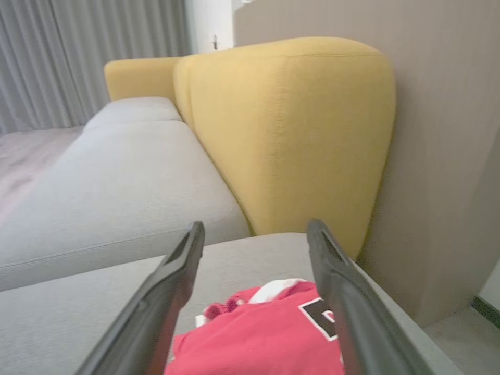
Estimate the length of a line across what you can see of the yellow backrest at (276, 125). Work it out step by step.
Physical size ≈ 41.8 cm
Opposite edges: (252, 230), (298, 38)
Size in pixels = √((298 − 252)² + (230 − 38)²) = 197 px
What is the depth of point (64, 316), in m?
0.306
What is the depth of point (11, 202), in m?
1.394
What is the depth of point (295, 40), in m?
0.505
